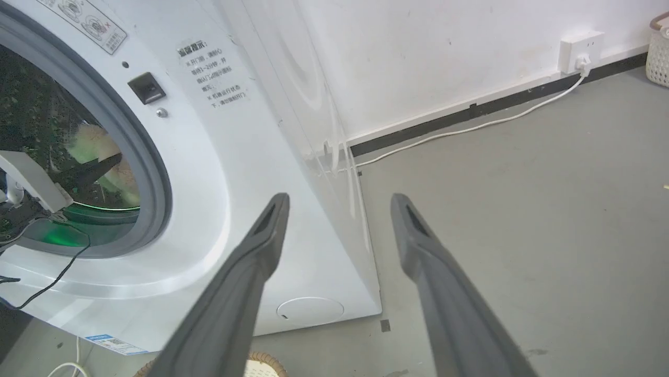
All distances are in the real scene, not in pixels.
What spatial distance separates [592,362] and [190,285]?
579mm

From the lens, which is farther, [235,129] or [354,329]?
[354,329]

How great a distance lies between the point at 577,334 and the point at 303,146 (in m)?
0.483

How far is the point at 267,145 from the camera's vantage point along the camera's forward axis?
0.227 meters

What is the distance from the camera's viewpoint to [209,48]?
177 mm

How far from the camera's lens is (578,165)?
554 millimetres

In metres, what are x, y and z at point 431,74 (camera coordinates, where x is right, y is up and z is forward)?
(0.275, 0.311, 0.708)

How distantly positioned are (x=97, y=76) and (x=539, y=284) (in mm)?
648

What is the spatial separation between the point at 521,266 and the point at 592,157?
1.103 feet

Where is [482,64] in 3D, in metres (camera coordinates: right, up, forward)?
(0.411, 0.333, 0.691)

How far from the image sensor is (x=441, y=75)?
2.328 ft

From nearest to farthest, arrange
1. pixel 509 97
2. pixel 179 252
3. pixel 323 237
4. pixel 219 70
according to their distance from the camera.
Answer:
pixel 219 70
pixel 323 237
pixel 179 252
pixel 509 97

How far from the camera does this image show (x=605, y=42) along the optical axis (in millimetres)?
662

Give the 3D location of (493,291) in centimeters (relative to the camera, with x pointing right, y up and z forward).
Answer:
(28.4, -18.5, 44.4)

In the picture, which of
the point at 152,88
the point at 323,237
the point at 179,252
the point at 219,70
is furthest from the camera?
the point at 179,252

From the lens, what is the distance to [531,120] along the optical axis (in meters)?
0.698

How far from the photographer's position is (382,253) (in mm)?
577

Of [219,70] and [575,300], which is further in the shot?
[575,300]

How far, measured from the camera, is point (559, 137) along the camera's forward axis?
625mm

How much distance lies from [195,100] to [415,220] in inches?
7.49

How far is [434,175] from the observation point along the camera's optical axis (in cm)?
68.8

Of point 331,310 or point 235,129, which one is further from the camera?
point 331,310

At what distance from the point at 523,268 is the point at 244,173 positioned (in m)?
0.504
